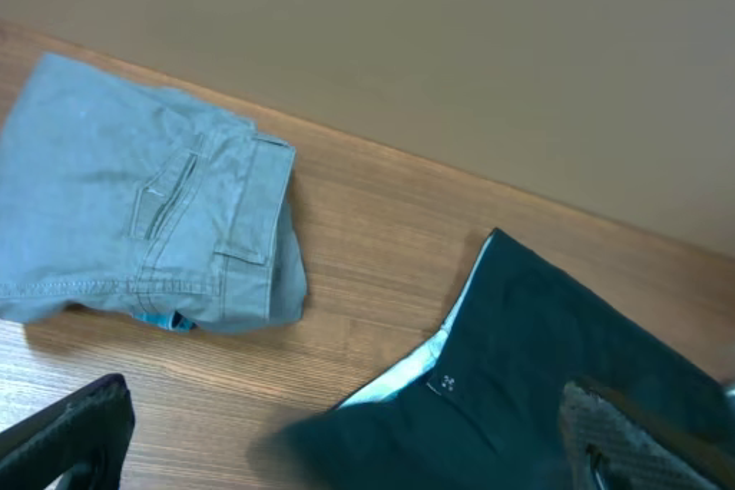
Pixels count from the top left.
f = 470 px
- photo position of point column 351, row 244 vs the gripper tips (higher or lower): higher
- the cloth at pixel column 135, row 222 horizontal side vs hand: left
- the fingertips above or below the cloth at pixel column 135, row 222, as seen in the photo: below
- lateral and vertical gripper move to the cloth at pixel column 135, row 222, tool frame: left: 179mm, down: 90mm
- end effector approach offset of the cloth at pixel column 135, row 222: 278mm
